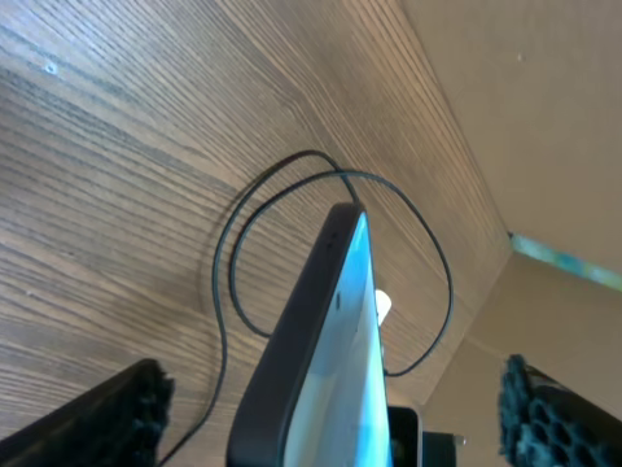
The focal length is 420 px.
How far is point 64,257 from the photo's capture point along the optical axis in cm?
31.3

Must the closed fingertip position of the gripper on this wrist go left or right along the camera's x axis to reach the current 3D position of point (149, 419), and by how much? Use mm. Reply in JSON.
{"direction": "left", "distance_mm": 40}

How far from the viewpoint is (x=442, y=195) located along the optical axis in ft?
2.009

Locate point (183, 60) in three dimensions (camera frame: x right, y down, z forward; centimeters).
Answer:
(-9.4, -12.9, 31.9)

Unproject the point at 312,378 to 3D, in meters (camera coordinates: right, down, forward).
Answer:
(0.000, 0.027, 0.078)

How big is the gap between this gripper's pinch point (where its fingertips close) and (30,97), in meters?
0.276

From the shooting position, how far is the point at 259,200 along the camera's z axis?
1.331ft

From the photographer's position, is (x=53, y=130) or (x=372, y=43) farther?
(x=372, y=43)

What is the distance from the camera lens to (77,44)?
276 millimetres

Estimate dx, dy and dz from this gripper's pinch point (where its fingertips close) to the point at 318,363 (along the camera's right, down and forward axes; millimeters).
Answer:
(-4, -9, -15)

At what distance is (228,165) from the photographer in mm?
372

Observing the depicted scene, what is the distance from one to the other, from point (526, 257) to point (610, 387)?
27.9cm

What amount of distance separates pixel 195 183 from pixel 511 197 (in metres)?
0.539

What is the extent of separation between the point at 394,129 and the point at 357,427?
429 mm

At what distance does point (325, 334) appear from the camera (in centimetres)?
8.4

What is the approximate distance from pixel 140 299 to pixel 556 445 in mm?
344

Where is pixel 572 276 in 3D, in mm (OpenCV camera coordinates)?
(507, 84, 779)

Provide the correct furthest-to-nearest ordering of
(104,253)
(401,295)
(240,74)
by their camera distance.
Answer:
(401,295) > (240,74) > (104,253)

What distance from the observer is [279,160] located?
0.403 metres

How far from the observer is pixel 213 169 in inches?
14.31

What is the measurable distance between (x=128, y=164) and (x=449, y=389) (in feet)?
2.414

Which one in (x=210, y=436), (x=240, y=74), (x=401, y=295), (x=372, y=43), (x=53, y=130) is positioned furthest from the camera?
(x=401, y=295)

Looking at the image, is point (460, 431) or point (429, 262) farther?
point (460, 431)

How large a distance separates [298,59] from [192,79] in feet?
0.339

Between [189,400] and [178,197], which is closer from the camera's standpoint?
[178,197]

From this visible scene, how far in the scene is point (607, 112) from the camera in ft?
1.319

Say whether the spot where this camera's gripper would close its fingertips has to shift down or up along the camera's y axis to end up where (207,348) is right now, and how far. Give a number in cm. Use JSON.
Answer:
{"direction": "down", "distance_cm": 8.0}
